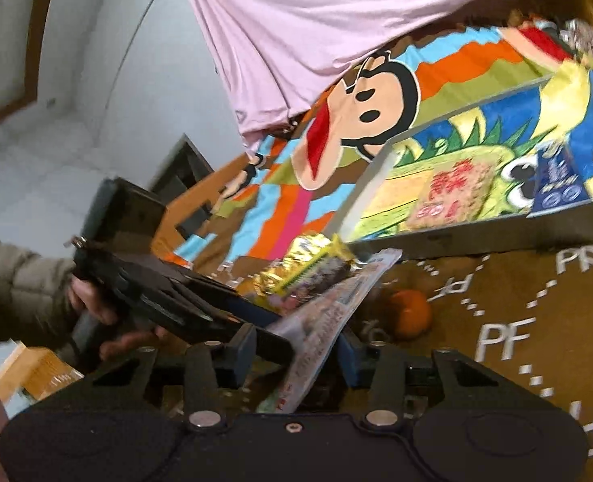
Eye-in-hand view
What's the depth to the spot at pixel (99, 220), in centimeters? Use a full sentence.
The depth of the spot at pixel (99, 220) is 19.4 centimeters.
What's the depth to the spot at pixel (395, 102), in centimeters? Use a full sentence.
The depth of the spot at pixel (395, 102) is 52.6 centimeters.
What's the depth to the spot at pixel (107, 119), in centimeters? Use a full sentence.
The depth of the spot at pixel (107, 119) is 186.9 centimeters.
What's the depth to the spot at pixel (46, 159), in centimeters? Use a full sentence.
The depth of the spot at pixel (46, 159) is 179.8 centimeters.
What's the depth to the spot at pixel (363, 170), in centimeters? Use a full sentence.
The depth of the spot at pixel (363, 170) is 49.7 centimeters.
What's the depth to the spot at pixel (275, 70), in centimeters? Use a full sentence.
The depth of the spot at pixel (275, 70) is 94.5 centimeters.
